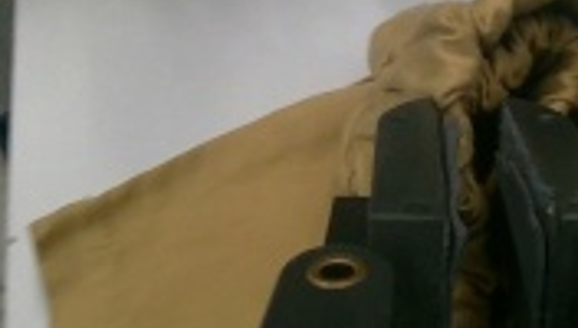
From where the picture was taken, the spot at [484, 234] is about ten centimetres away.
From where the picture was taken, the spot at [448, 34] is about twelve centimetres away.
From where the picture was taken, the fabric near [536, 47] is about thirteen centimetres away.
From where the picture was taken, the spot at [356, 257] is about seven centimetres away.
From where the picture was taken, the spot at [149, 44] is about twenty-eight centimetres away.
